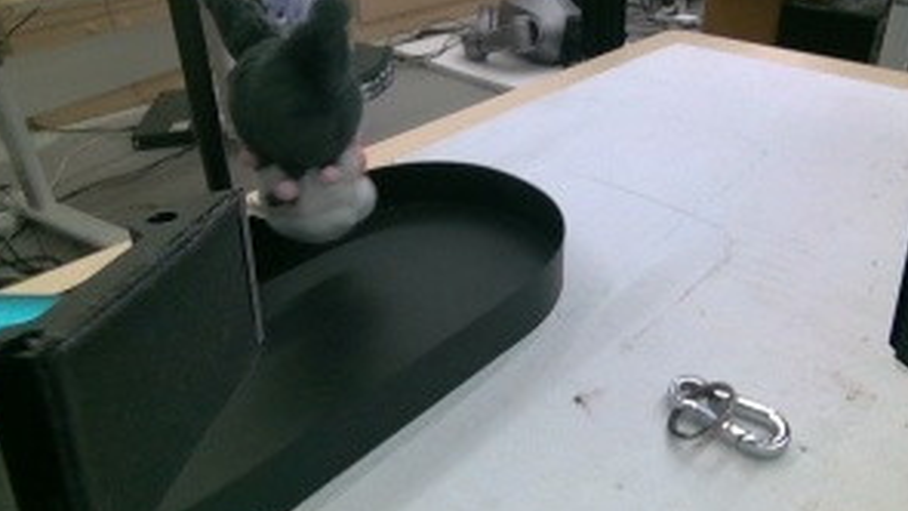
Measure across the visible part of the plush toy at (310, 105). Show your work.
Real size ≈ 5.8 cm
Edges: (233, 117), (361, 98)
Size in pixels = √((361 − 233)² + (117 − 98)²) = 129 px
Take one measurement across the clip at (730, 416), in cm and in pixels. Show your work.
Real size ≈ 4.5 cm
Edges: (672, 403), (789, 431)
Size in pixels = √((789 − 672)² + (431 − 403)²) = 120 px
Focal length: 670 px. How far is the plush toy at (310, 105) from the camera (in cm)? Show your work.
Depth = focal length × real size / size in pixels = 670 × 5.8 / 129 = 30.1 cm
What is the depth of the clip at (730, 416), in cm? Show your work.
Depth = focal length × real size / size in pixels = 670 × 4.5 / 120 = 25.1 cm
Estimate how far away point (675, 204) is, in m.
0.426
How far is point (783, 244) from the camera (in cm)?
38.1
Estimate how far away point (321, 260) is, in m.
0.378
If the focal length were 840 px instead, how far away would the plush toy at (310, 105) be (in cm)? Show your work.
Depth = focal length × real size / size in pixels = 840 × 5.8 / 129 = 37.8 cm
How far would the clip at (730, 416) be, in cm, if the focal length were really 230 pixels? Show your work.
Depth = focal length × real size / size in pixels = 230 × 4.5 / 120 = 8.6 cm
